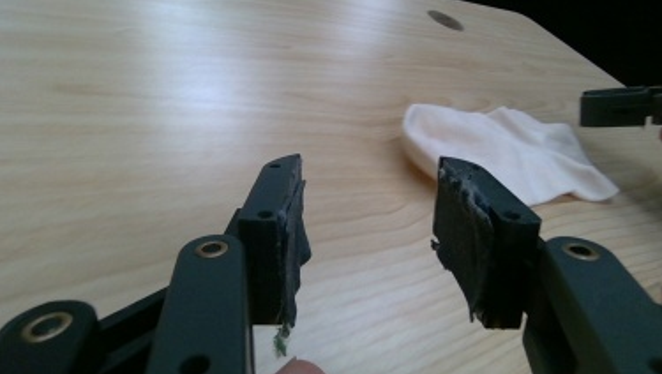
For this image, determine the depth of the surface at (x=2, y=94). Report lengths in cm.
about 16.3 centimetres
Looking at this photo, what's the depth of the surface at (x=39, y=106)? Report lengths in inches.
about 6.5 inches
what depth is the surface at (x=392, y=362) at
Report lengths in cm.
about 13.7 centimetres
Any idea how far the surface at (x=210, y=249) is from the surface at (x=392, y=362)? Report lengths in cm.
about 9.4 centimetres
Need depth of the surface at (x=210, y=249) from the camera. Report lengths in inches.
about 2.9 inches
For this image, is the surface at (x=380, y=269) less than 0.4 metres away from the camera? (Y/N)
Y
